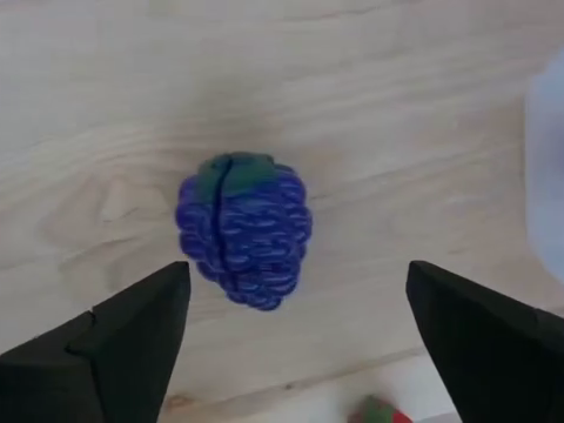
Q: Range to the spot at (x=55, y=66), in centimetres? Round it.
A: The camera is 14 centimetres from the spot at (x=55, y=66).
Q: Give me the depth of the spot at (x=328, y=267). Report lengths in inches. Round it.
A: Roughly 7 inches from the viewpoint.
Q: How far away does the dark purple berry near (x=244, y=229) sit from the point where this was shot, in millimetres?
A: Estimated at 121 millimetres.
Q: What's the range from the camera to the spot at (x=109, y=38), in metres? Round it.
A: Around 0.14 metres.
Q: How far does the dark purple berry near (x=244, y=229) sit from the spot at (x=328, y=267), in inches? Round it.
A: About 3 inches, straight-line.
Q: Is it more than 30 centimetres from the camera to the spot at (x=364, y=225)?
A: No
